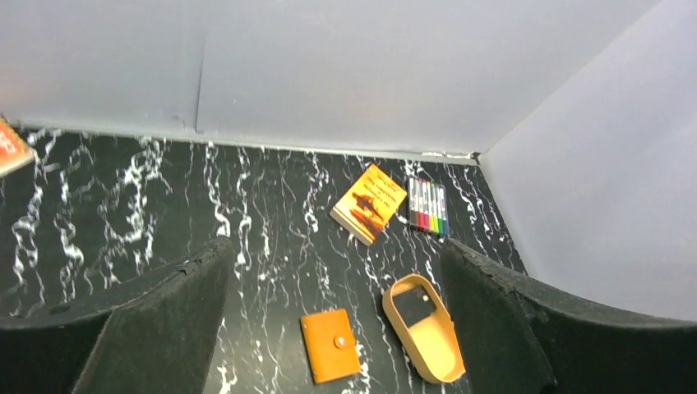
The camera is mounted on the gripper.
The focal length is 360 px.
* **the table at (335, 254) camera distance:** 27.2 in
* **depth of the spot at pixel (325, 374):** 21.7 in
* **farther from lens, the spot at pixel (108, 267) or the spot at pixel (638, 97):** the spot at pixel (638, 97)
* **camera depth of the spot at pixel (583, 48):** 29.4 in
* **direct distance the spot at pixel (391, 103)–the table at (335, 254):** 13.8 in
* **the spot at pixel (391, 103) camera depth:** 30.6 in
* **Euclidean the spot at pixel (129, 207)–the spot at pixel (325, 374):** 16.6 in
